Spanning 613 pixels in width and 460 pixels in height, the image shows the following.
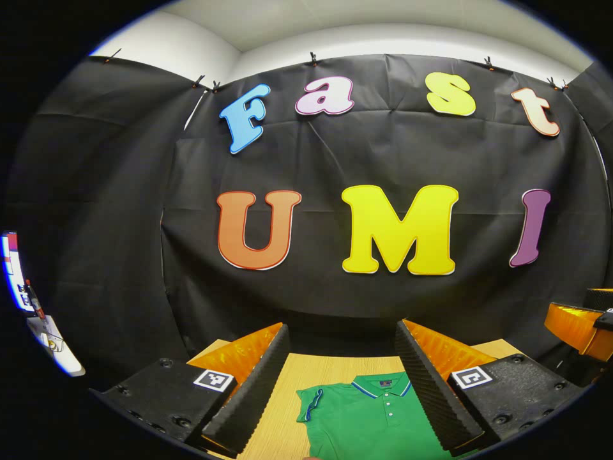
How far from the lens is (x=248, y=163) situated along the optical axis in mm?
629

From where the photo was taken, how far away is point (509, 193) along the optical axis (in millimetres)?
381

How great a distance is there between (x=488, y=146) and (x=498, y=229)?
0.985 ft

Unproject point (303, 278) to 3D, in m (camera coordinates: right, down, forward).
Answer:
(-0.011, 0.157, 0.567)

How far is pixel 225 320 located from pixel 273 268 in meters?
0.328

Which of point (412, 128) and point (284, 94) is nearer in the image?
point (412, 128)

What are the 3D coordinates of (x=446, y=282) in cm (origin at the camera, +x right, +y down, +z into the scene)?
(38.8, 17.1, 45.9)

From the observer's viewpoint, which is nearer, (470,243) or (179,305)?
(470,243)

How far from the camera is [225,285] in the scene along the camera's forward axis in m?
0.630

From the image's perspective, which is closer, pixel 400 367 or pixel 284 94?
pixel 400 367

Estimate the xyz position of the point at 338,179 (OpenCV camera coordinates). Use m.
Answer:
(0.084, -0.160, 0.544)

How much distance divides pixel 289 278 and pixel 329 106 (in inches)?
24.31

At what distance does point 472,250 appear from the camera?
1.420 ft

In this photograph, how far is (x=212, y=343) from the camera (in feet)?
2.156

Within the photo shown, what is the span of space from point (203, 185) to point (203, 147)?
187 mm

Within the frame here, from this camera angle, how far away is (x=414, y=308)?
19.12 inches

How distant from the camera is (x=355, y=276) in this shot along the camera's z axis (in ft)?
1.744

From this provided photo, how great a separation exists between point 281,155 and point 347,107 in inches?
10.79

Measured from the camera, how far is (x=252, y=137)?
0.625 m

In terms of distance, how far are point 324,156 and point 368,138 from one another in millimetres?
142

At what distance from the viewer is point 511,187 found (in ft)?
1.230
